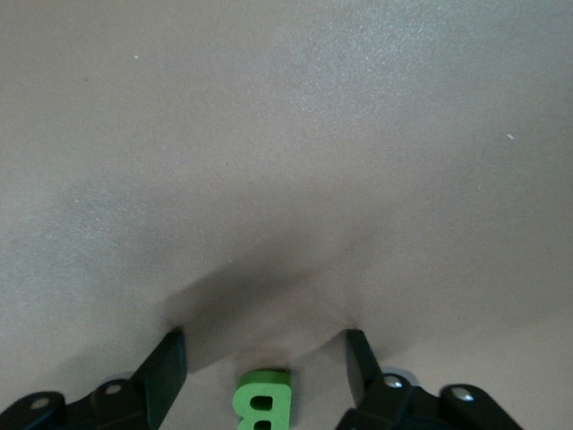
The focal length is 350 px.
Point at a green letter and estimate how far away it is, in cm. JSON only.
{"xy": [261, 400], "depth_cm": 15.3}
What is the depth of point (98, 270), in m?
0.144
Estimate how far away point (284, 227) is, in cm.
14.3
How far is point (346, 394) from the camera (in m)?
0.157
